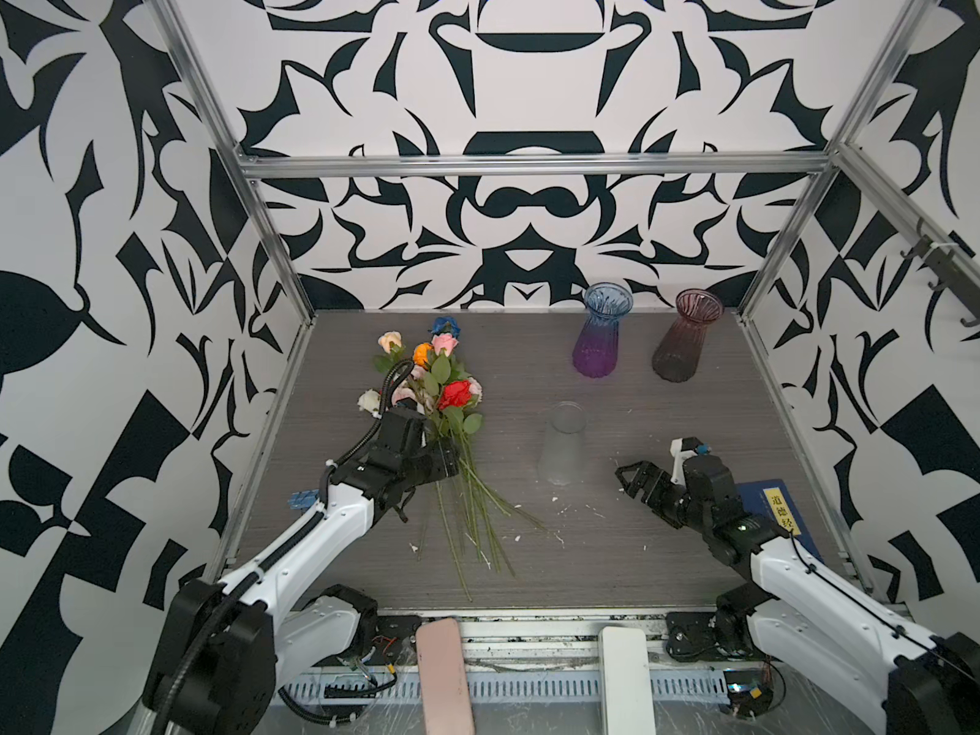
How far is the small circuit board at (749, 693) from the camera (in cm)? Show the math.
Edge pixels: (726, 693), (772, 693)
Physical size ≈ 6.8 cm
Apparent size = 772 - 726 = 46 px
Focal length ≈ 460 px
Depth = focal length × physical size / apparent size = 460 × 6.8 / 46 = 68.0 cm
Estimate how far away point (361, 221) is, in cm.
107.9
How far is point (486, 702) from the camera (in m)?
0.700
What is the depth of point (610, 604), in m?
0.795
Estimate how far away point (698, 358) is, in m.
1.060
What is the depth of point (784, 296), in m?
1.134
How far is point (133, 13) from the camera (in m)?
0.711
